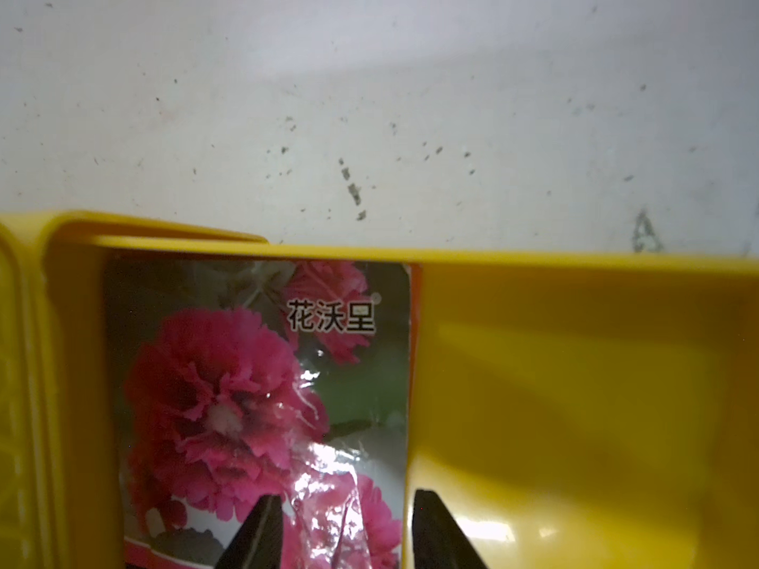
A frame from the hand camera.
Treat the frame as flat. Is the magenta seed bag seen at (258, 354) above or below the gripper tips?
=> Above
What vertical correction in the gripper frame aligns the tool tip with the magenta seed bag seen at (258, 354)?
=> Up: 0.027 meters
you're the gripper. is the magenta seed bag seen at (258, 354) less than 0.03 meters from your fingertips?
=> Nope
